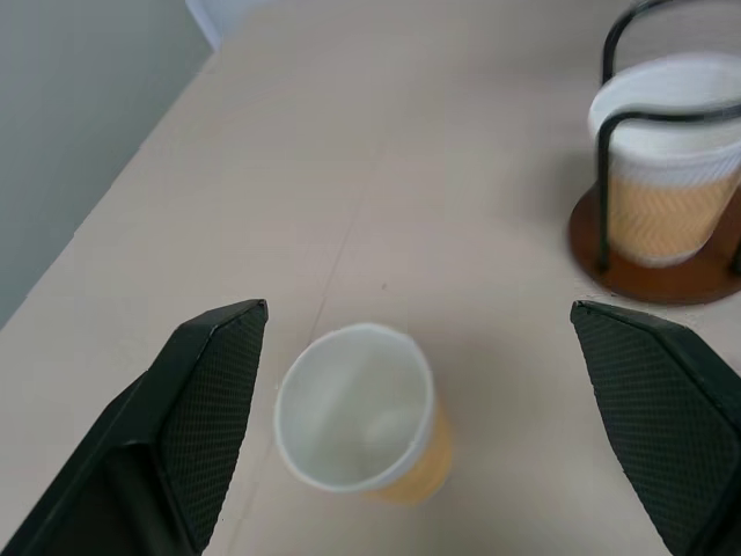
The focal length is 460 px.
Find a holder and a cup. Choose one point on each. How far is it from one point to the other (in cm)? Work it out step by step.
Holder: at (706, 278), depth ≈ 24.9 cm
Cup: at (361, 423), depth ≈ 26.1 cm
Gap across the image ≈ 20.8 cm
Depth gap = 26.1 − 24.9 = 1.2 cm
Total distance = √(gap across the image² + depth gap²) = √(20.8² + 1.2²) = 20.8 cm
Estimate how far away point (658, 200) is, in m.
0.213
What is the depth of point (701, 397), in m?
0.063
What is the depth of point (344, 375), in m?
0.226
